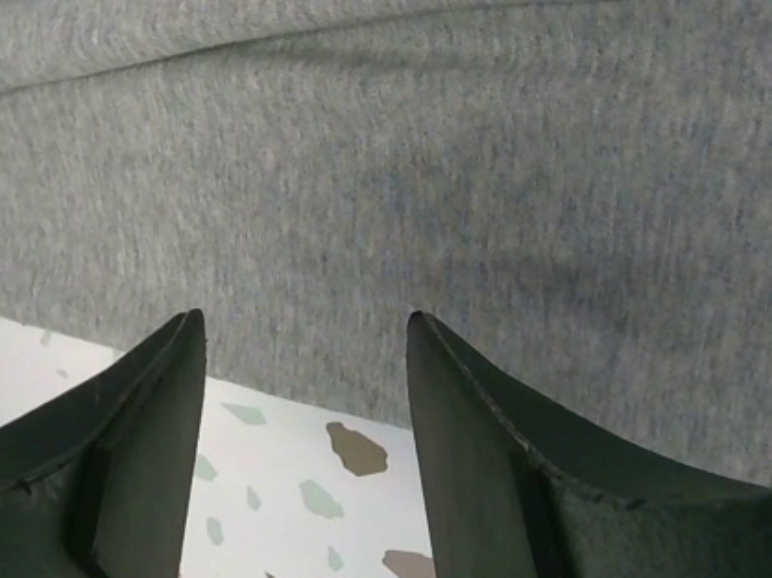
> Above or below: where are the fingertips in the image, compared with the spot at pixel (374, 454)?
The fingertips appear above the spot at pixel (374, 454) in the image.
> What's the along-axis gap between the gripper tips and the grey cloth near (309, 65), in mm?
The grey cloth: 61 mm.
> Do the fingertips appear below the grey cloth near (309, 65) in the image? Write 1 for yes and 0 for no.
1.
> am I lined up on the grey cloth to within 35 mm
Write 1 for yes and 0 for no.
1
